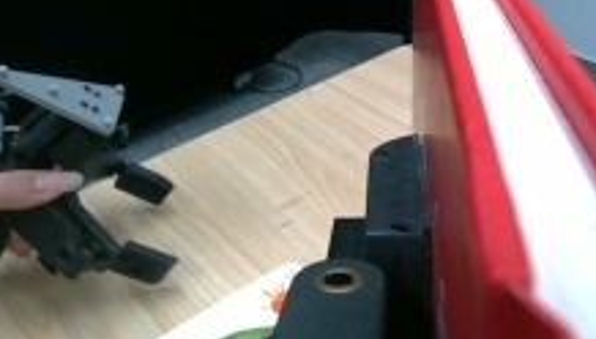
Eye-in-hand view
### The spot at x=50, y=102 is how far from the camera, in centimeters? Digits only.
37.6

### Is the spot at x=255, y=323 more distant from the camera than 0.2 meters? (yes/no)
yes

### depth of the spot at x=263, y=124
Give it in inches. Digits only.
23.7

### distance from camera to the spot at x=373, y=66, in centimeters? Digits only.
66.8

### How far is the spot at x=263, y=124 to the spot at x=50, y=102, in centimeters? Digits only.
25.2

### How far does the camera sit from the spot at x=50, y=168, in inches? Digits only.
16.1

